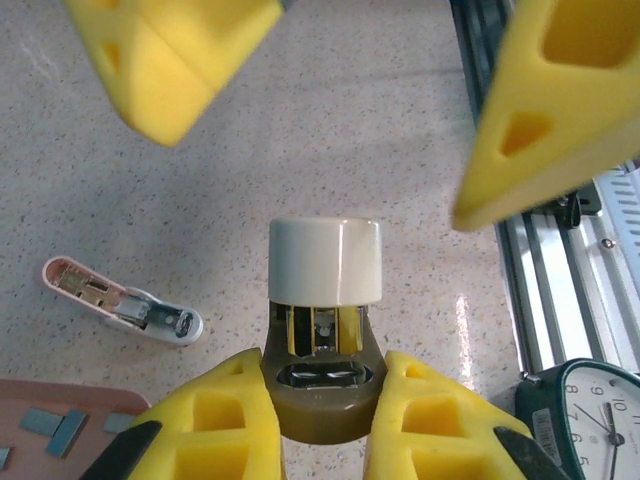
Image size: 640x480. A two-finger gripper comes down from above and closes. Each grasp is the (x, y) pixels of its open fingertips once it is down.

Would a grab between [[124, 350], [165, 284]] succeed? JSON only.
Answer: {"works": true}

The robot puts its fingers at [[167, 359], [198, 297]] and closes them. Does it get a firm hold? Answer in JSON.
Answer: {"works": false, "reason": "off_balance"}

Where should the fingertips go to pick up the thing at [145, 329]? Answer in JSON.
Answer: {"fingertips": [[128, 347], [159, 285]]}

